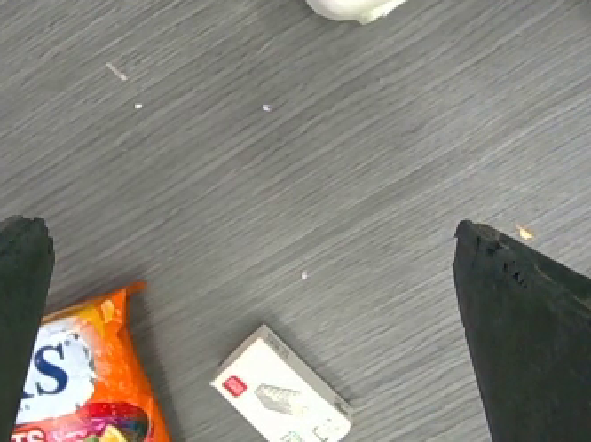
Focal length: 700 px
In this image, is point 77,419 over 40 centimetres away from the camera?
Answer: No
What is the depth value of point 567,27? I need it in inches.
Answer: 10.8
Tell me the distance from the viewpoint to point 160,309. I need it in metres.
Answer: 0.310
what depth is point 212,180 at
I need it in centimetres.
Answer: 29.8
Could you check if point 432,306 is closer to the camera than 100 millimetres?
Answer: No
